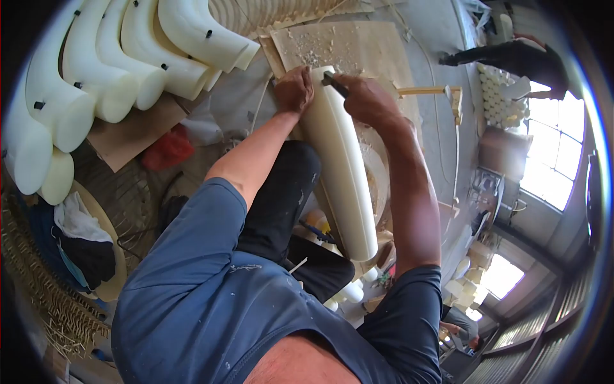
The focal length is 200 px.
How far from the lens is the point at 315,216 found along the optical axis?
1.098 metres

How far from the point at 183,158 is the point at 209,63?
43.0 centimetres

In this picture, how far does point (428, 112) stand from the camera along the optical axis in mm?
1321

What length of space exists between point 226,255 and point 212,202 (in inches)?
2.73

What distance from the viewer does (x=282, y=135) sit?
398 mm

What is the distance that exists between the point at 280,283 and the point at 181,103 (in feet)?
2.673

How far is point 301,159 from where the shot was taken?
436mm

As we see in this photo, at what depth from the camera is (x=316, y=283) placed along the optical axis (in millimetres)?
591

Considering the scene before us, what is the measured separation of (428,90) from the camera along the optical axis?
518mm

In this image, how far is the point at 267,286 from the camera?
0.253m

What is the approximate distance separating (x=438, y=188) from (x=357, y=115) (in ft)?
6.904

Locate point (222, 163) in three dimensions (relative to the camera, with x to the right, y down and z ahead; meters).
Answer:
(-0.124, -0.059, 0.298)

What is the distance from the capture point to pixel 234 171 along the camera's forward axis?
30.3 centimetres

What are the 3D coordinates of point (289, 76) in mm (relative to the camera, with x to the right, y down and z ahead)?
(-25, -275, 382)

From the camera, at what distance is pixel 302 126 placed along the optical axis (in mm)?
491

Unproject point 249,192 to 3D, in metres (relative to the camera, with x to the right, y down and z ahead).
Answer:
(-0.087, -0.012, 0.332)
